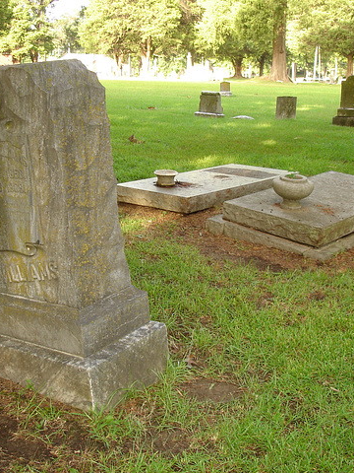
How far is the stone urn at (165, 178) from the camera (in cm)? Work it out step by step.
Endpoints: (153, 172), (177, 172)
Physical span ~ 32.2 cm
Span in pixels = 177 - 153 = 24 px
Focal length ~ 510 px
Depth = focal length * physical span / span in pixels = 510 * 32.2 / 24 = 684.2 cm
